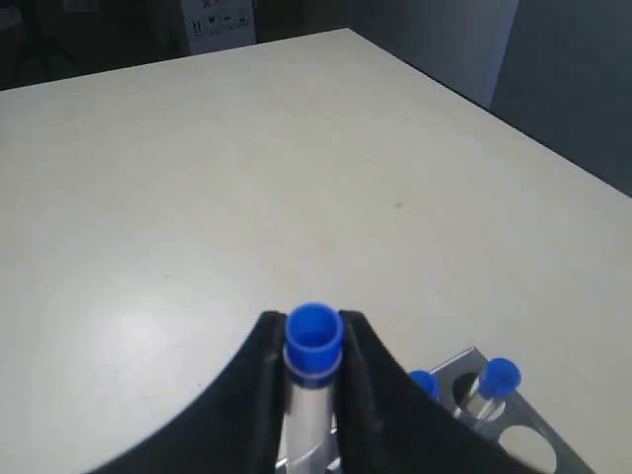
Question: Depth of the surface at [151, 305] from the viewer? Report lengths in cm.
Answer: 35.6 centimeters.

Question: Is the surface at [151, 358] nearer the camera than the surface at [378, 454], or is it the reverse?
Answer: The surface at [378, 454].

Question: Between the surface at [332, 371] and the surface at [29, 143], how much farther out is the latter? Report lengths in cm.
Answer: 41.9 centimeters.

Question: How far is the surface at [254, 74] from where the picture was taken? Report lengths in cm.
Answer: 66.9 centimeters.

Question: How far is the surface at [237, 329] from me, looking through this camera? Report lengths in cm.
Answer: 33.9 centimeters.

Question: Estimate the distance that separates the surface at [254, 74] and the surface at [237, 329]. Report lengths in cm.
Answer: 42.9 centimeters.

